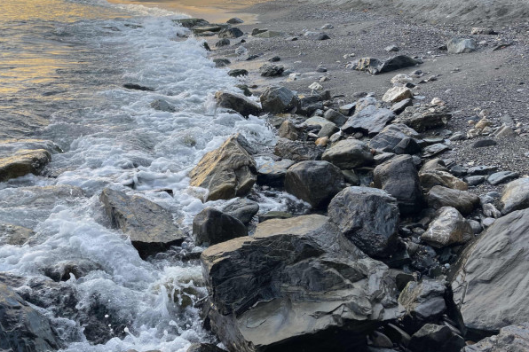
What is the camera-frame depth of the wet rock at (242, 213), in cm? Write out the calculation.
Edges: (229, 201), (254, 216)
Actual size across the view ≈ 29.2 cm
Size in the image = √((254 − 229)² + (216 − 201)²) = 29 px
Focal length ≈ 500 px
Depth = focal length × actual size / size in the image = 500 × 29.2 / 29 = 503.4 cm
